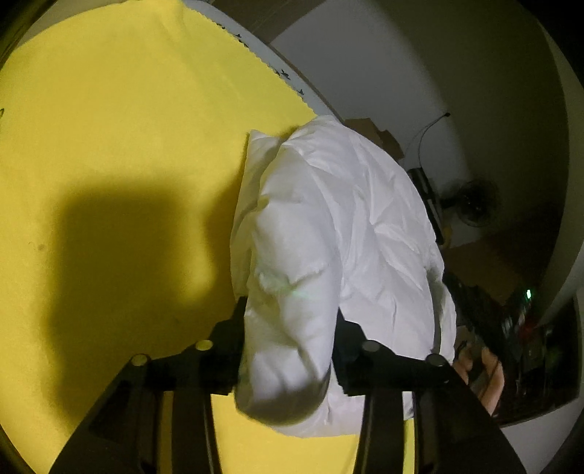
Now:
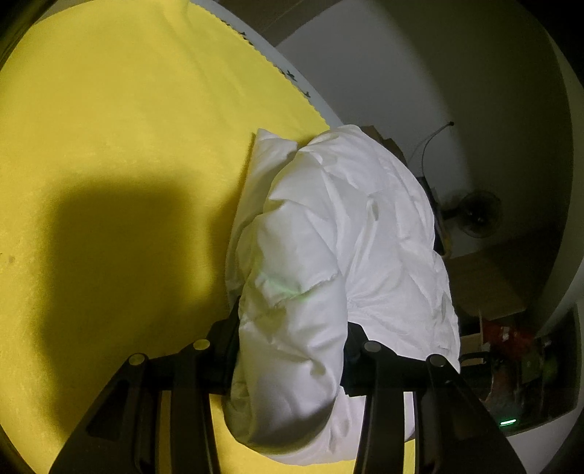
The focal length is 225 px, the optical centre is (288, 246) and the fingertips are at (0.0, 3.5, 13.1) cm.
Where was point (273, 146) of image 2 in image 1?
[264, 145]
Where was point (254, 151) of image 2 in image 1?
[249, 151]
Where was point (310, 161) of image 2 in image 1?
[293, 156]
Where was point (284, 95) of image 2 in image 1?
[278, 95]
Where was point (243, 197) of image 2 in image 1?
[240, 195]
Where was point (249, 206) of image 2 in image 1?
[246, 204]
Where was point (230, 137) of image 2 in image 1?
[228, 139]
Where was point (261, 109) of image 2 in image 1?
[257, 111]
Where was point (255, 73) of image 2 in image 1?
[250, 76]
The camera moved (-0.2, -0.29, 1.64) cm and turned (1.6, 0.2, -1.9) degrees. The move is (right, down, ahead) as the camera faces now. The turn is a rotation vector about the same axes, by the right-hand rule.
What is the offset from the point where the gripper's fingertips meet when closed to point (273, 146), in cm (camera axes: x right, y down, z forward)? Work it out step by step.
Match in image 1: (264, 145)
Lens distortion: small
Corrected for the turn = (264, 145) rotated by (-1.6, -0.2, 1.9) degrees = (267, 152)
Shift in x = 267 - 273 = -6 px, too small to triangulate
Depth ≈ 16.8 cm
Right of the camera ≈ -1.2 cm
Down from the camera ≈ -8.0 cm
From the fingertips = (right, down, depth) - fingertips = (-1.2, -8.0, 16.8) - (0.0, 3.5, 13.1) = (-1.2, -11.5, 3.7) cm
Between the fingers? no
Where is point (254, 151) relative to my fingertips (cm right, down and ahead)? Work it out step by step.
Match in image 1: (249, 151)
Lens distortion: small
Corrected for the turn = (249, 151) rotated by (-1.6, -0.2, 1.9) degrees = (252, 157)
Shift in y = 157 - 151 = 6 px, too small to triangulate
Depth ≈ 16.4 cm
Right of the camera ≈ -2.6 cm
Down from the camera ≈ -7.4 cm
From the fingertips = (right, down, depth) - fingertips = (-2.6, -7.4, 16.4) - (0.0, 3.5, 13.1) = (-2.6, -10.9, 3.3) cm
Between the fingers? no
